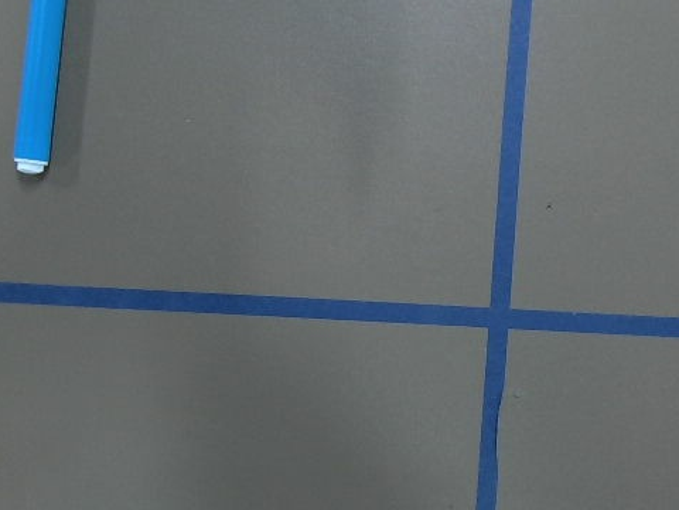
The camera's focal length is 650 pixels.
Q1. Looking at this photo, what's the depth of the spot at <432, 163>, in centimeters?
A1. 32.0 centimeters

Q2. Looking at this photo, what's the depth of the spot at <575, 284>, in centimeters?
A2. 32.7 centimeters

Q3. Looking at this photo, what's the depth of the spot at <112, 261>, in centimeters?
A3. 31.7 centimeters

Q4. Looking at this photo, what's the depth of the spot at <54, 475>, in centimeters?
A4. 32.3 centimeters

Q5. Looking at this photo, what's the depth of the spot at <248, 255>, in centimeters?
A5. 32.0 centimeters

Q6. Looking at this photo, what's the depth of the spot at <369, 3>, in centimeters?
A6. 31.4 centimeters

